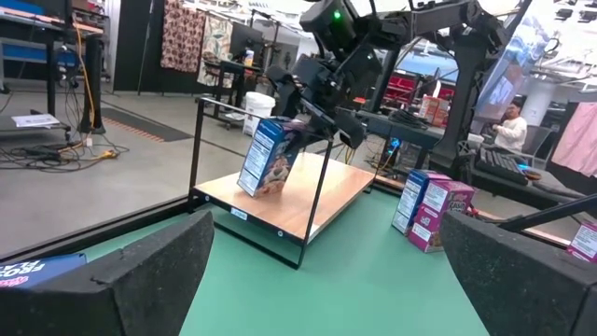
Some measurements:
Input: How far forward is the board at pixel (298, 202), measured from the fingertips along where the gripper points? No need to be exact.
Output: around 13in
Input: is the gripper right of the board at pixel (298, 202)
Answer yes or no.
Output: yes
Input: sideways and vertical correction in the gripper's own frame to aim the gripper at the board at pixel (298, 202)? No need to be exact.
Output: left: 1in and down: 6in
